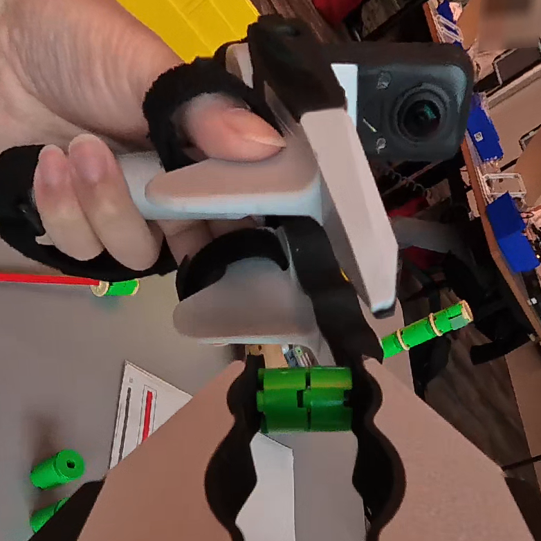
In terms of depth, which comes first from the camera: the point at column 477, row 121 or the point at column 189, row 357?
The point at column 189, row 357 is nearer the lens.
In terms of depth, which comes first from the camera: the point at column 200, row 353 or the point at column 373, row 166?
The point at column 200, row 353 is nearer the lens.
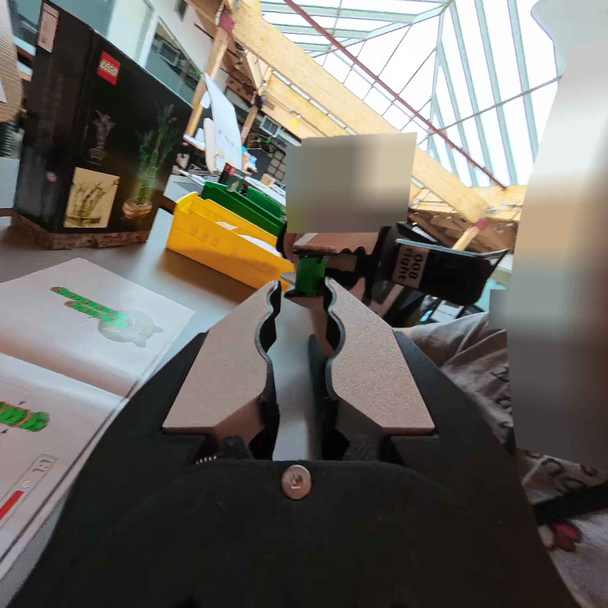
In terms of depth, which comes first from the camera: the point at column 48, row 242 or the point at column 70, row 84?
The point at column 70, row 84 is nearer the lens.
In terms of depth, which comes first from the camera: the open instruction booklet located at column 82, row 329 or the yellow bin located at column 213, row 237?
The open instruction booklet is nearer the lens.
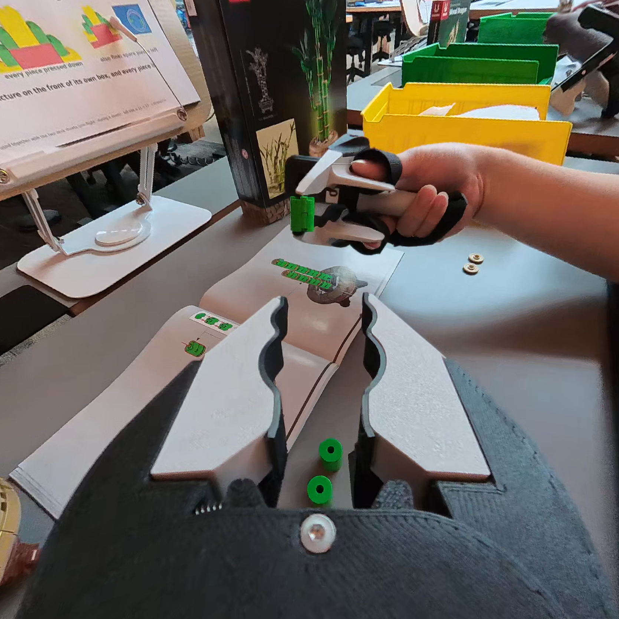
In terms of depth, which comes first from the camera: the point at column 464, row 470 or the open booklet located at column 309, row 358?
The point at column 464, row 470 is nearer the lens.
In terms of depth, which comes first from the camera: the point at column 438, row 320 or the point at column 308, row 480?
The point at column 308, row 480 is nearer the lens.
